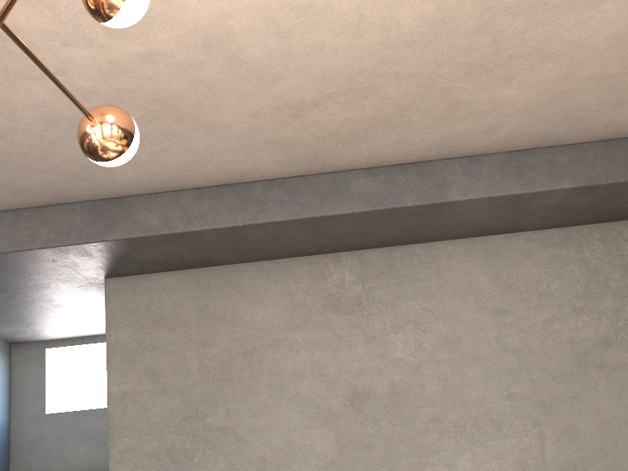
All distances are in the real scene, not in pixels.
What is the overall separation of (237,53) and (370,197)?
1533mm

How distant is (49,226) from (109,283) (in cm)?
78

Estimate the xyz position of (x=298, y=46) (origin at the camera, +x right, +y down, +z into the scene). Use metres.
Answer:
(-0.07, -0.88, 3.45)

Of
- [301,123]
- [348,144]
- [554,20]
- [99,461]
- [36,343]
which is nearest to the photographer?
[554,20]

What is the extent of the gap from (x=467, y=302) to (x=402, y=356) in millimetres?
615

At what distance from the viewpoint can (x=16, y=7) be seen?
301cm

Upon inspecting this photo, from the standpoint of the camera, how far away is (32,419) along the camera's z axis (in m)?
6.67

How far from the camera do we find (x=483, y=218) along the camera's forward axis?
4959 mm

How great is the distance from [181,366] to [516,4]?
3223 mm

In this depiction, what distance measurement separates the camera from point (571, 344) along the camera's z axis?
5.00m

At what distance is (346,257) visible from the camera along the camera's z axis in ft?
17.4

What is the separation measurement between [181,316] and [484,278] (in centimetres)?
222

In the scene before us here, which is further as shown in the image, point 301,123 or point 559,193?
point 559,193

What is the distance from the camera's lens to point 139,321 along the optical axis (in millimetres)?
5224

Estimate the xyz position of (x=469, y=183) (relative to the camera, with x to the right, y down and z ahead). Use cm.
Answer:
(99, -32, 466)

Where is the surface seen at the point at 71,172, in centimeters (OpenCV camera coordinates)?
(-147, -38, 438)

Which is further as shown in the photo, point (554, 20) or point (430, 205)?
point (430, 205)

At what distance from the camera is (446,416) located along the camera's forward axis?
192 inches

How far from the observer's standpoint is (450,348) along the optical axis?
503cm

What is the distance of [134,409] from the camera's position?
5000mm

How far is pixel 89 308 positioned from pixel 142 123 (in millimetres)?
2616

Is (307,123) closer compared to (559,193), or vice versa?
(307,123)

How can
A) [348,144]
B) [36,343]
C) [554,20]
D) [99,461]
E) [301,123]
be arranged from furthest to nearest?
1. [36,343]
2. [99,461]
3. [348,144]
4. [301,123]
5. [554,20]
